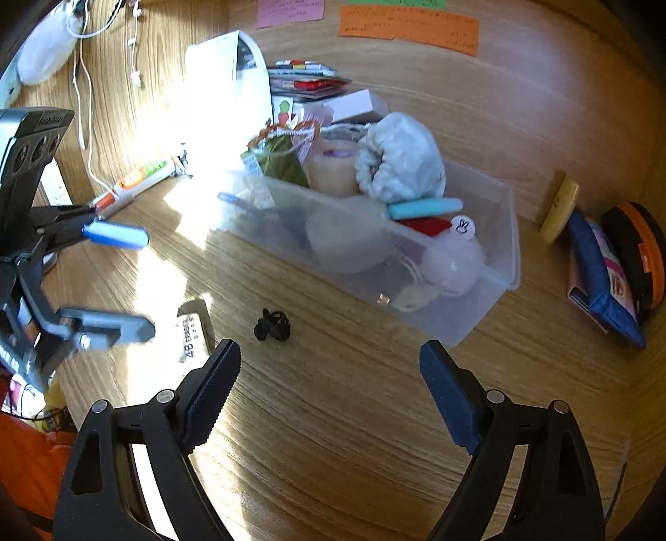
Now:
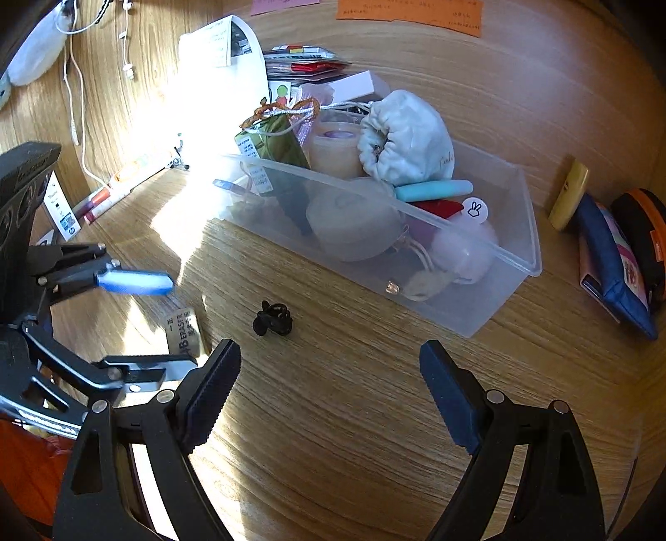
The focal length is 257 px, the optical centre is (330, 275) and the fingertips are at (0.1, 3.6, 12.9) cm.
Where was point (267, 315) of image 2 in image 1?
[267, 322]
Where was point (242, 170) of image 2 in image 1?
[245, 185]
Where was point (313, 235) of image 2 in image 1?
[310, 249]
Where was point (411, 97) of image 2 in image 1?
[405, 120]
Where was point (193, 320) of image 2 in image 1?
[198, 325]
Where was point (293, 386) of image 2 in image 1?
[290, 387]
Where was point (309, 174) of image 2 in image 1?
[308, 193]
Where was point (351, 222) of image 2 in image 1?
[346, 238]
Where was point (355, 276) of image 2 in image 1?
[349, 288]
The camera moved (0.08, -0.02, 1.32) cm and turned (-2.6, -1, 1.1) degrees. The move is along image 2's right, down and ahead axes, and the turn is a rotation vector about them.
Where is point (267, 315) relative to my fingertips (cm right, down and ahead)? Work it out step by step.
Match in image 1: (267, 322)
Lens distortion: small
Corrected for the turn = (267, 322) rotated by (2.6, 1, -1.1) degrees = (273, 311)
Disparity in x = 273 - 267 = 6 px, too small to triangulate
Depth by eye ≈ 14.3 cm
Right of the camera = (x - centre x) × depth / focal length = (267 - 330) × 14.3 / 257 = -3.5 cm
Down from the camera = (y - centre y) × depth / focal length = (315 - 275) × 14.3 / 257 = 2.2 cm
From the fingertips = (right, down, depth) - fingertips = (-3.5, 2.2, 14.3) - (0.1, 3.6, 12.9) = (-3.6, -1.4, 1.4) cm
Would the fingertips close on that exact spot? no
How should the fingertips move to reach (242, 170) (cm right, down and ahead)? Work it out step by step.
Match in image 1: (245, 185)
Lens distortion: too large to triangulate
Depth by eye ≈ 15.6 cm
Right of the camera ≈ -6.0 cm
Down from the camera ≈ -7.1 cm
From the fingertips = (right, down, depth) - fingertips = (-6.0, -7.1, 15.6) - (0.1, 3.6, 12.9) = (-6.1, -10.7, 2.7) cm
Would the fingertips close on that exact spot? no
